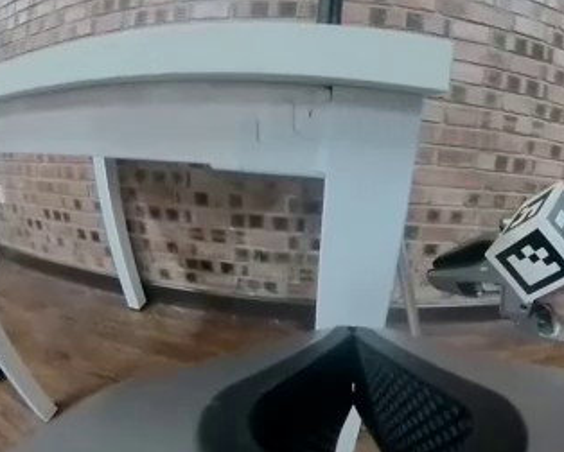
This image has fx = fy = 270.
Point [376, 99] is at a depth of 11.9 cm.
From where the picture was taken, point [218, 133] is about 14.7 cm away.
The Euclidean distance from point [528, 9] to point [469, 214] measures 67.3 cm.
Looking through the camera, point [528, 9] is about 42.0 cm away.
